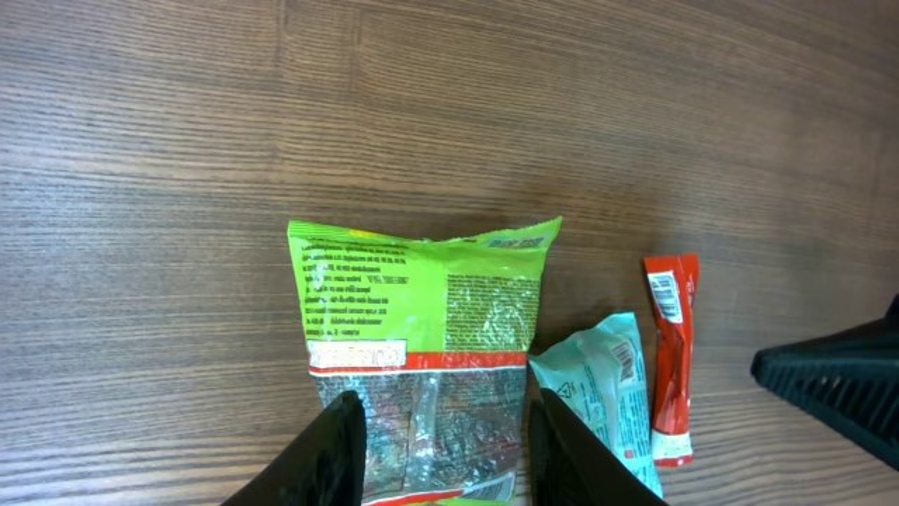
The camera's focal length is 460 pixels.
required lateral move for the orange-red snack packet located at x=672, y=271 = right
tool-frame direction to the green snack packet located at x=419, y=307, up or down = down
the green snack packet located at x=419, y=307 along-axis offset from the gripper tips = 118 mm
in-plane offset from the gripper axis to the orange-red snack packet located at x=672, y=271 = right: 140 mm; down: 64 mm
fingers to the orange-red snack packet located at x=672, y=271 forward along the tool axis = 182 mm
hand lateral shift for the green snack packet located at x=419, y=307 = left: 15 mm
